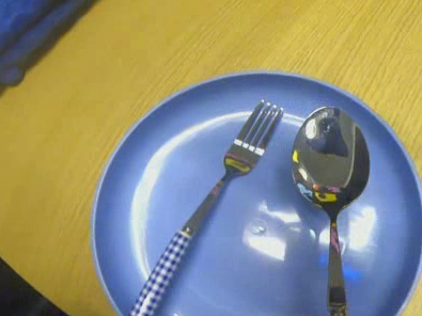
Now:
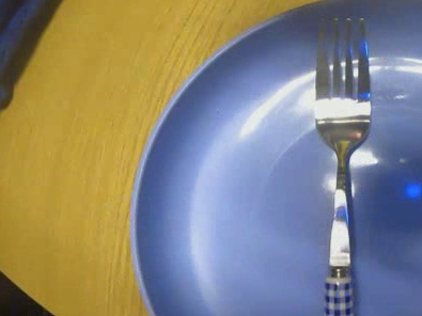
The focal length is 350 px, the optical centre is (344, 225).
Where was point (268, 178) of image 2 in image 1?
[186, 169]
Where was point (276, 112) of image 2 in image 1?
[202, 131]
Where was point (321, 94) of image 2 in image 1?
[230, 124]
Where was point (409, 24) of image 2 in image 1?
[291, 89]
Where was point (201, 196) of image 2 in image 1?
[143, 173]
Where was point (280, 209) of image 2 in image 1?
[188, 189]
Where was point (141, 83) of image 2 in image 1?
[125, 97]
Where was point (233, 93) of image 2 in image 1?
[181, 114]
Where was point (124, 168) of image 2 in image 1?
[96, 151]
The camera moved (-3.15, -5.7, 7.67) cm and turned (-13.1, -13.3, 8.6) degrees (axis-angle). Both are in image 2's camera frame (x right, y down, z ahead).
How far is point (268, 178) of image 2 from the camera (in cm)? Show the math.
Match in image 1: (186, 169)
Lens distortion: too large to triangulate
Depth ≈ 14.1 cm
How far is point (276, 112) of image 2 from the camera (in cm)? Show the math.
Match in image 1: (202, 131)
Lens distortion: too large to triangulate
Depth ≈ 13.4 cm
